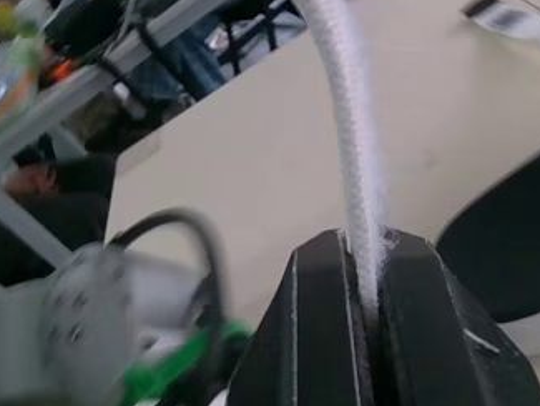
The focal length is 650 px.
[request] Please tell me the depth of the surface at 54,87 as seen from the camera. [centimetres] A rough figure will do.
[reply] 132 centimetres
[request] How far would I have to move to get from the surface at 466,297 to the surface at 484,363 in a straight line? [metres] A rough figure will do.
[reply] 0.01 metres
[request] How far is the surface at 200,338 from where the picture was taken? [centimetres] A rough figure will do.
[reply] 23 centimetres
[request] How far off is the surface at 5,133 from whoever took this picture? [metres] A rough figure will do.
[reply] 1.29 metres
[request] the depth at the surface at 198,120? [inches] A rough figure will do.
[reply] 28 inches
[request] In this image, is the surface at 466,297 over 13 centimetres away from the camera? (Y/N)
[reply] N
